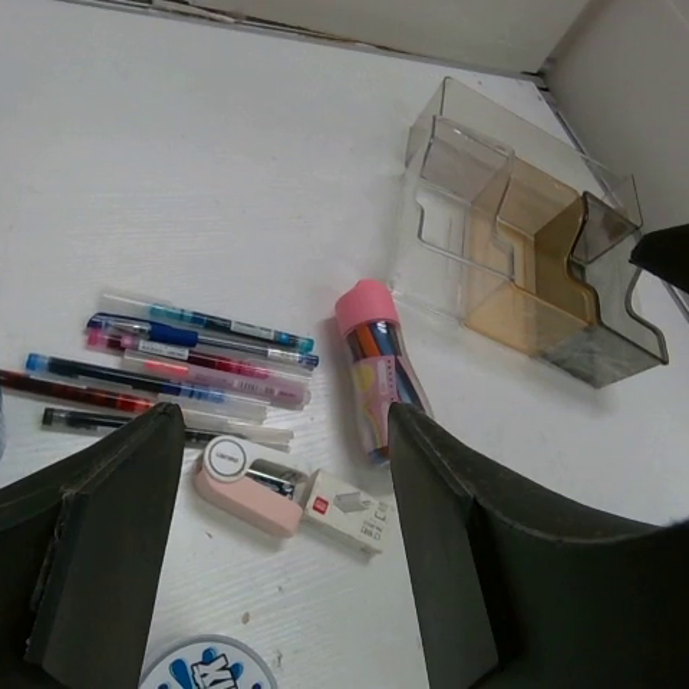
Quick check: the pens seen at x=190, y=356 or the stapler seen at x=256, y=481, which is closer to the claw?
stapler
